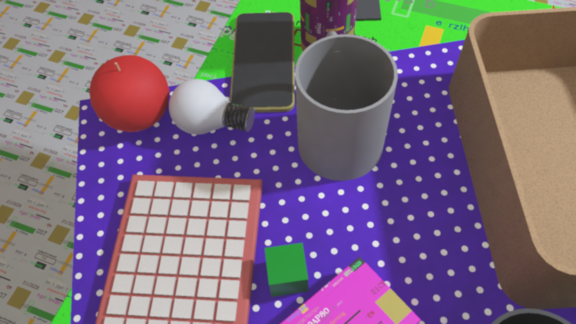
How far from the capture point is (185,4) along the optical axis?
154.6cm

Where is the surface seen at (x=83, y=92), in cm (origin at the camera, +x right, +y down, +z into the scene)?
(-53.3, -18.2, 139.2)

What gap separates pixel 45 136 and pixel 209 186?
0.97 meters

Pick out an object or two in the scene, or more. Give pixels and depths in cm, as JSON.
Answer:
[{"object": "bulb", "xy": [206, 108], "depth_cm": 52.7}, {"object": "phone", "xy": [263, 62], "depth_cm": 60.7}, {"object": "mug", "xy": [343, 87], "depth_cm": 54.0}, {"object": "cube", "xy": [287, 269], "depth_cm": 45.3}]

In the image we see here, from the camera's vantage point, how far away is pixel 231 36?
641 millimetres

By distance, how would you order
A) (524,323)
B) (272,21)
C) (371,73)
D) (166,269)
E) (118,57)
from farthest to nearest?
1. (272,21)
2. (118,57)
3. (371,73)
4. (166,269)
5. (524,323)

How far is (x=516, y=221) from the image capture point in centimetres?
42.6

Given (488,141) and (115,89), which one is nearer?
(488,141)

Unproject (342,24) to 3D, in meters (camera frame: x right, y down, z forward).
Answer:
(0.058, -0.146, 0.564)

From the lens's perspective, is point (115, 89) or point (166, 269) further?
point (115, 89)

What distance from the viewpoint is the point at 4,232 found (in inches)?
46.94

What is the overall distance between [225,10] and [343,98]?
3.491 ft

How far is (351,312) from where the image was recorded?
43.7 cm

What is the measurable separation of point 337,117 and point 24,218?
3.315ft

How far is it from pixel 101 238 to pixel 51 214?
2.583 ft

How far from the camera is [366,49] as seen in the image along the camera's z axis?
0.48 m

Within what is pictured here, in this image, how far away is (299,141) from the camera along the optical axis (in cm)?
53.1

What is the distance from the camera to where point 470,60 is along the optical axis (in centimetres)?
50.8
